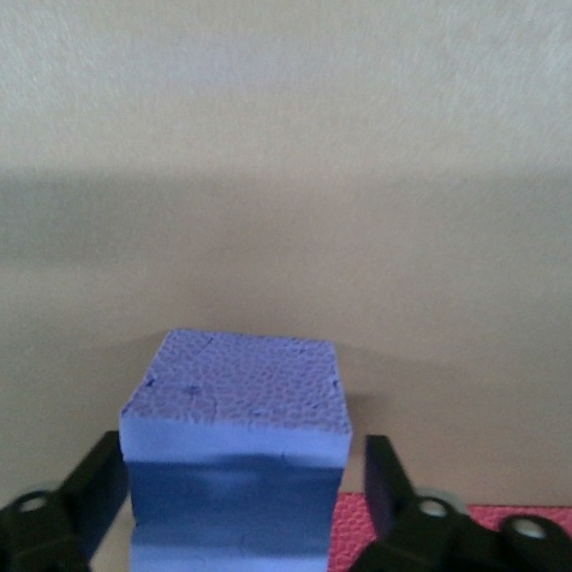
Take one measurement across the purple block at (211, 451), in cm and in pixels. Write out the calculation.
True size ≈ 5.8 cm
Opposite edges: (123, 451), (347, 451)
Size in the image = 347 − 123 = 224 px
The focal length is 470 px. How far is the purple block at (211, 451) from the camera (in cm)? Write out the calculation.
Distance = focal length × true size / size in the image = 470 × 5.8 / 224 = 12.2 cm
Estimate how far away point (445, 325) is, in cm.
16.7
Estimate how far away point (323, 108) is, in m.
0.146
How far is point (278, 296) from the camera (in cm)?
16.5
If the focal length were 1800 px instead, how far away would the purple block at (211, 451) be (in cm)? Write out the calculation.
Distance = focal length × true size / size in the image = 1800 × 5.8 / 224 = 46.6 cm
